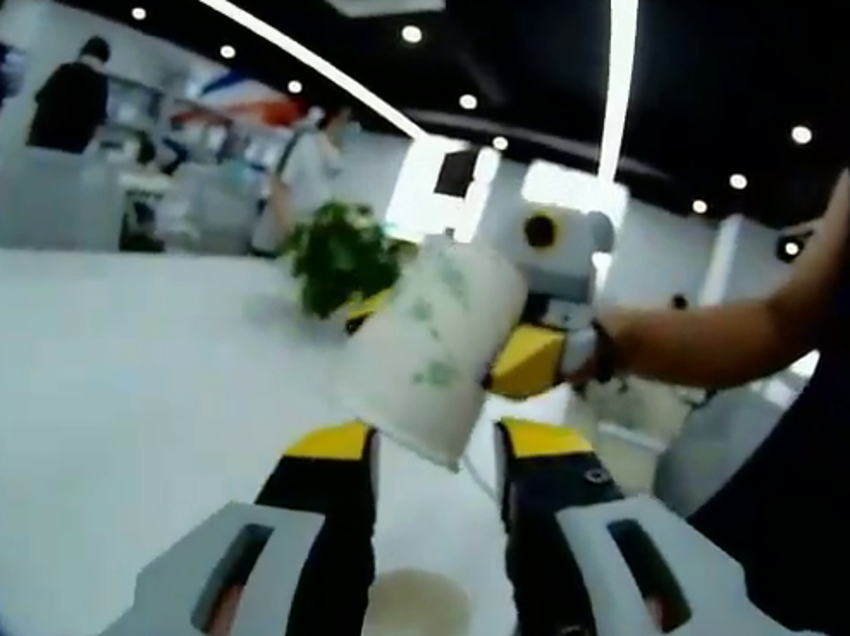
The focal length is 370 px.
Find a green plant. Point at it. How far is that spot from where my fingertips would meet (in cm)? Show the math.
Where the fingertips would meet: pixel (419, 407), depth ~ 12.4 cm
Green plant: pixel (343, 255), depth ~ 75.1 cm
Ahead = object depth - fingertip depth = 75.1 - 12.4 = 62.7 cm
Right of the fingertips ~ -17.1 cm
Down from the fingertips ~ -7.4 cm
Straight-line distance = sqrt(ahead**2 + right**2 + down**2) = sqrt(62.7**2 + (-17.1)**2 + (-7.4)**2) = 65.4 cm
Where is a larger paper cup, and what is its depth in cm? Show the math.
Pixel: (412, 372)
Edge pixels: (389, 437), (469, 245)
Apparent size = sqrt((469 - 389)**2 + (437 - 245)**2) = 208 px
True size ~ 8.1 cm
Distance from the camera = focal length * true size / apparent size = 370 * 8.1 / 208 = 14.4 cm
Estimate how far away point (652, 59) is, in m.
2.215
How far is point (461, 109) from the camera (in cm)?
508.4
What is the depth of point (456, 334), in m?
0.135
